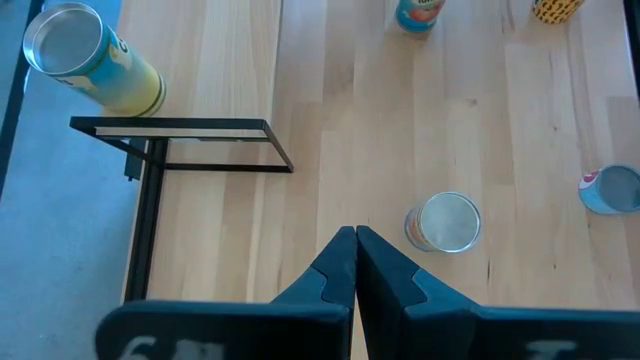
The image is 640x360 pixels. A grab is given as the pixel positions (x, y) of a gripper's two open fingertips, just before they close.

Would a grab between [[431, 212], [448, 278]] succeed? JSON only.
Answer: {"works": false, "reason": "finger_hits_object"}

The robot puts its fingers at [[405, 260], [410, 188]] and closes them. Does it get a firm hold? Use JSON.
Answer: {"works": false, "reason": "slips"}

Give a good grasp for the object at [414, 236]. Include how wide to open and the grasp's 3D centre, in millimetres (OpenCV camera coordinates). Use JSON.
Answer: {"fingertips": [[430, 189], [454, 260]], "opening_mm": 89, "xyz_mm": [145, 50, 393]}

